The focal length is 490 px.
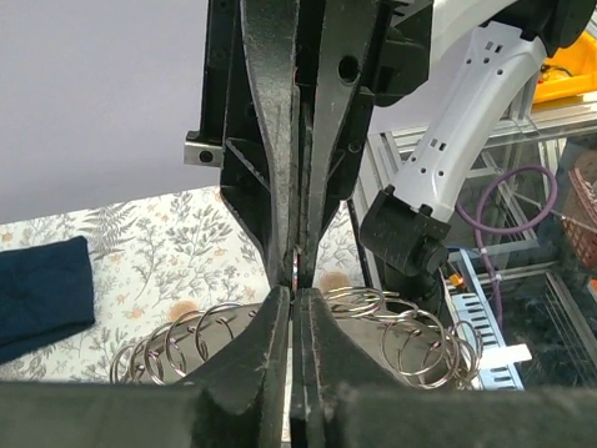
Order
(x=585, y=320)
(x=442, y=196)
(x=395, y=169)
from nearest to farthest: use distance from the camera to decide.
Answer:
(x=442, y=196) < (x=585, y=320) < (x=395, y=169)

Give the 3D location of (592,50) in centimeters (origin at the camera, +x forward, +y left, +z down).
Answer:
(78.6, -47.8, -28.2)

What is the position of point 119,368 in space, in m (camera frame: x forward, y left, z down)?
(0.594, 0.221, 0.179)

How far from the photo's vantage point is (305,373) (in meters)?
0.081

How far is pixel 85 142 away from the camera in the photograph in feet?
2.581

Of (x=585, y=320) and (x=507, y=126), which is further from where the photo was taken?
(x=507, y=126)

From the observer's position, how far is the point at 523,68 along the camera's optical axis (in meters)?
0.460

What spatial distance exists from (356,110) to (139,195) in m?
0.744

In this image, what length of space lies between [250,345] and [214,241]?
2.079 ft

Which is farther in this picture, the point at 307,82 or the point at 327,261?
the point at 327,261

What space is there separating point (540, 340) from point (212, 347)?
0.380 meters

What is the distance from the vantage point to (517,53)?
45.3 centimetres

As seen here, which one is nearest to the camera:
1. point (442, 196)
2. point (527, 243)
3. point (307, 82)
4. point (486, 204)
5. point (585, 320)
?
point (307, 82)

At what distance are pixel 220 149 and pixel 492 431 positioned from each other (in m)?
0.194

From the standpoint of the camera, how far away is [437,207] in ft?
1.587

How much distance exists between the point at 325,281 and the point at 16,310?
16.50 inches

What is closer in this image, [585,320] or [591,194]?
[585,320]

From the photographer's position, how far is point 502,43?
461 mm

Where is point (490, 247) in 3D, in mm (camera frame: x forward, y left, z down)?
(632, -251, 31)

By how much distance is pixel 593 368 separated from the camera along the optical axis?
19.90 inches

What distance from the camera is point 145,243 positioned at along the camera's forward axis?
73.7 cm

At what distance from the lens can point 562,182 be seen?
0.696 metres

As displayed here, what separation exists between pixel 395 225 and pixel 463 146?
0.336 ft
